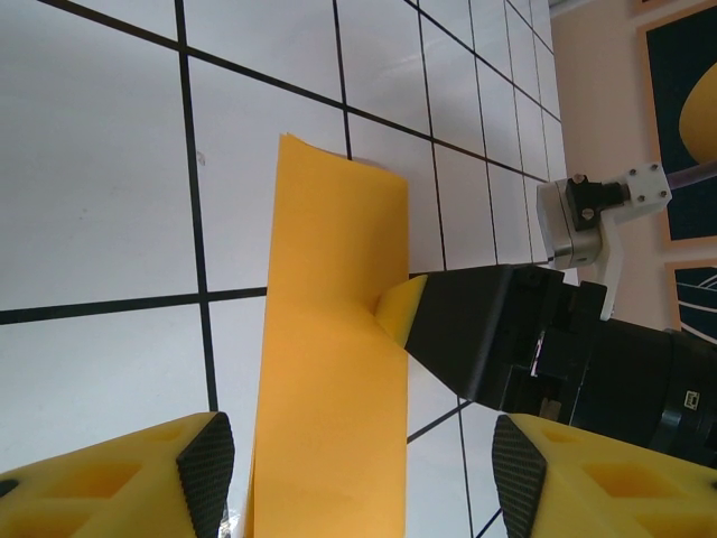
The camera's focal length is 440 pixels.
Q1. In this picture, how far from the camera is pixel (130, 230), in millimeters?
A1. Approximately 155 millimeters.

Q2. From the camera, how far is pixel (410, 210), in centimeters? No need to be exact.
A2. Approximately 30 centimeters.

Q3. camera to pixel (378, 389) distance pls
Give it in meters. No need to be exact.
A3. Approximately 0.25 meters.

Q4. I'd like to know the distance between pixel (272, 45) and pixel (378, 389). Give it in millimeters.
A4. Approximately 190 millimeters.

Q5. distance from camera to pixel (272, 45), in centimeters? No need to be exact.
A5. Approximately 21 centimeters.

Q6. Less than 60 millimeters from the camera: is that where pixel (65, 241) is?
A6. No.

